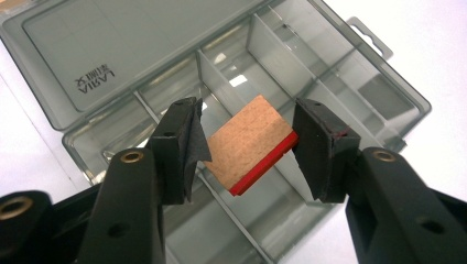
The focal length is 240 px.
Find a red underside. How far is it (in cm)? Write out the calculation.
Pixel: (264, 166)
Opposite edges: (232, 194), (297, 135)
Apparent size = √((297 − 232)² + (194 − 135)²) = 88 px
Physical size ≈ 3.2 cm
Depth = focal length × physical size ÷ apparent size = 240 × 3.2 ÷ 88 = 8.7 cm
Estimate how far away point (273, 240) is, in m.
0.167
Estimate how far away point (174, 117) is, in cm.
8.7
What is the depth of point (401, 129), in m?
0.161
